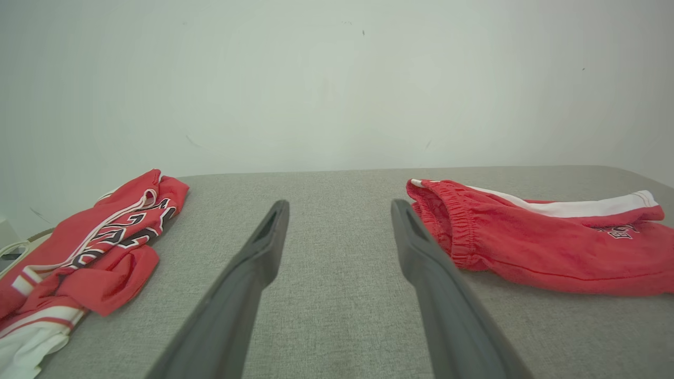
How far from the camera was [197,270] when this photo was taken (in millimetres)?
231

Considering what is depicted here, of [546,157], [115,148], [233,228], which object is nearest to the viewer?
[233,228]

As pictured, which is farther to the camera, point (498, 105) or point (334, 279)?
point (498, 105)

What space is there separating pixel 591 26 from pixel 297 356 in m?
0.845

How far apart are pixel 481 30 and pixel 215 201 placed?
2.020 feet

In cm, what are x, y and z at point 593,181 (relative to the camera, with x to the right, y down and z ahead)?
(44.3, -3.2, 41.5)

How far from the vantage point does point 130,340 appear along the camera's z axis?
0.175 m

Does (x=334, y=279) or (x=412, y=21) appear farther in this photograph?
(x=412, y=21)

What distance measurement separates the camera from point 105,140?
54.8cm

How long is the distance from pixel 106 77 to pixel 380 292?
2.212 feet

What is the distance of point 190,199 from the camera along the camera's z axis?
35.3cm

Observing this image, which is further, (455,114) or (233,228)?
(455,114)

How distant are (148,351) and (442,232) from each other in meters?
0.248

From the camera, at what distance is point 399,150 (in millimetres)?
619

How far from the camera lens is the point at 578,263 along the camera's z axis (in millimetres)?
199

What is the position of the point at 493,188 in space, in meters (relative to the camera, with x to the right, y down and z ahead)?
(0.232, -0.017, 0.372)

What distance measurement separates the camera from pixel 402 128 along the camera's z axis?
59.4cm

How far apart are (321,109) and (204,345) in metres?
0.558

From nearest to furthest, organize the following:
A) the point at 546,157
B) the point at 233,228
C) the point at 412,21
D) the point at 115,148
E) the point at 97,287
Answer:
the point at 97,287, the point at 233,228, the point at 412,21, the point at 115,148, the point at 546,157

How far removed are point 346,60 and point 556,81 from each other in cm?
50.0

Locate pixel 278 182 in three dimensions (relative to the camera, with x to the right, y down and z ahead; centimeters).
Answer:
(-9.1, -2.7, 39.1)

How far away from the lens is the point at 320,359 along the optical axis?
0.168 meters

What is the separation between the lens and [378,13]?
1.605 ft
